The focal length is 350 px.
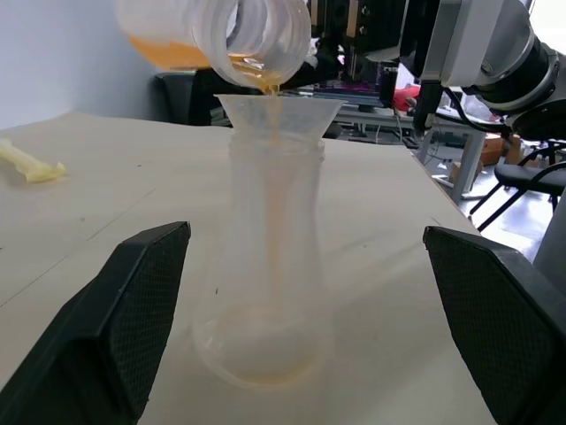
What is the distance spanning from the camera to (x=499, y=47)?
0.247 metres

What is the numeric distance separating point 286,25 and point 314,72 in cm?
3.3

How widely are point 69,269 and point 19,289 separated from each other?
3.4cm

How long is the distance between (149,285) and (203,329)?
156mm

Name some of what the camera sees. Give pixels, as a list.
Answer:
- funnel (278, 111)
- orange liquid (168, 55)
- bottle (269, 266)

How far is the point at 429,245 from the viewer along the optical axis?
0.102 m

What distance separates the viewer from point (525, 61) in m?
0.255

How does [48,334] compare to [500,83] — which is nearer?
[48,334]

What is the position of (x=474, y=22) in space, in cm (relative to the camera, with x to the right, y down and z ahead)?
(8.4, -8.4, 15.0)

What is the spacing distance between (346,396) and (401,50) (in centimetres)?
18.5

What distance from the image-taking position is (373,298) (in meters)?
0.261

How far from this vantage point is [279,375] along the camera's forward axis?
191 millimetres

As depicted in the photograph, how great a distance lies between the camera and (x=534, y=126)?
0.302 m

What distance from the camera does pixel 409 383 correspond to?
0.193 metres

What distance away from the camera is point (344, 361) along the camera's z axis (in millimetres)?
204

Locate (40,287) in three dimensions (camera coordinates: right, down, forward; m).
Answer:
(-0.172, 0.052, 0.245)

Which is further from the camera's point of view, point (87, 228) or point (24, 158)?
point (24, 158)

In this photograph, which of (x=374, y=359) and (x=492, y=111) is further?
(x=492, y=111)
